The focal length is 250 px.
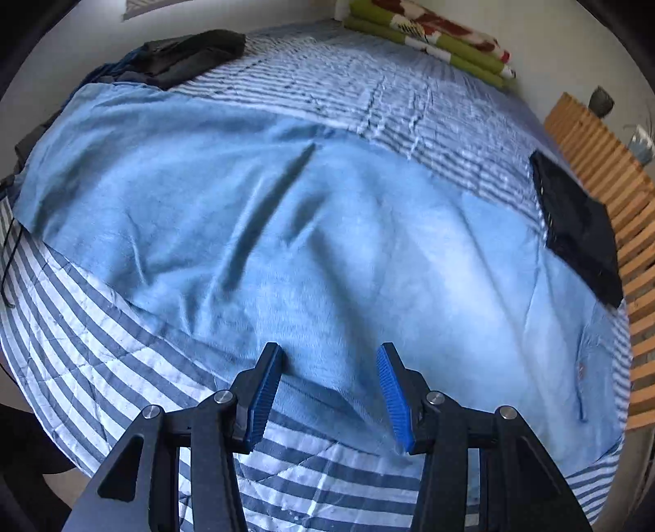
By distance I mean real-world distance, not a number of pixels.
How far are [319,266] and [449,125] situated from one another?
0.350m

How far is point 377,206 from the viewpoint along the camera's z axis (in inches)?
7.71

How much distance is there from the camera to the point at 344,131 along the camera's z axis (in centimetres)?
24.1

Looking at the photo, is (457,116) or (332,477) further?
(457,116)

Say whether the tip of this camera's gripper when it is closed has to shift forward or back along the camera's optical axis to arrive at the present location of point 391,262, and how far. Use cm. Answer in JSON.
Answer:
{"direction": "forward", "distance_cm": 4.9}

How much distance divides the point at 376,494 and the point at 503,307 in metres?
0.170

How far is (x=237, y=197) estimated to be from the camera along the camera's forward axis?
176 mm

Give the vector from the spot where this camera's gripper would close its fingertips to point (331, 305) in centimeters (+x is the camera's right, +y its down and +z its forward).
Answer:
(0.1, -2.5, 2.2)

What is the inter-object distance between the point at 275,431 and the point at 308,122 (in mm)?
279

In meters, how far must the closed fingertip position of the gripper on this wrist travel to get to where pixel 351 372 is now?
0.017

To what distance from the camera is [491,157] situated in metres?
0.297

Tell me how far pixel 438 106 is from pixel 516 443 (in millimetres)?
502

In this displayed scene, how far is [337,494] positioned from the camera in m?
0.119

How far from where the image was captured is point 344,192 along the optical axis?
7.75 inches

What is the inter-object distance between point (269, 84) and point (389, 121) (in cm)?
19.2

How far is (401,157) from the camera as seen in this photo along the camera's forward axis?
0.229m

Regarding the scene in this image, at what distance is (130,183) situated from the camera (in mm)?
169

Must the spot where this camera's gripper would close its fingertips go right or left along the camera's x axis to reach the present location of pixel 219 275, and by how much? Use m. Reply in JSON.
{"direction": "left", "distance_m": 0.070}

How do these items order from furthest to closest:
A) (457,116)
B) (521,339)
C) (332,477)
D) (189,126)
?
(457,116), (189,126), (521,339), (332,477)

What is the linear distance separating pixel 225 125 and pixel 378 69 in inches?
15.95

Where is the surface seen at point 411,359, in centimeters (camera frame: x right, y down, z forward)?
(5.3, 4.7, 15.3)

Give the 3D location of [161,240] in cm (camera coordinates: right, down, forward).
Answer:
(-12.0, -3.3, 15.3)

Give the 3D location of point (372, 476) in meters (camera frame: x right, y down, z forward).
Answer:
(0.028, 0.120, 0.127)

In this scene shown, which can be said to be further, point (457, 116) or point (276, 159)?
point (457, 116)

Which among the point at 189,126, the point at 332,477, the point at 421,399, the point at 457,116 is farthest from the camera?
the point at 457,116

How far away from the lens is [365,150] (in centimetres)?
22.6

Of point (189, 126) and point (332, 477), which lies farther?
point (189, 126)
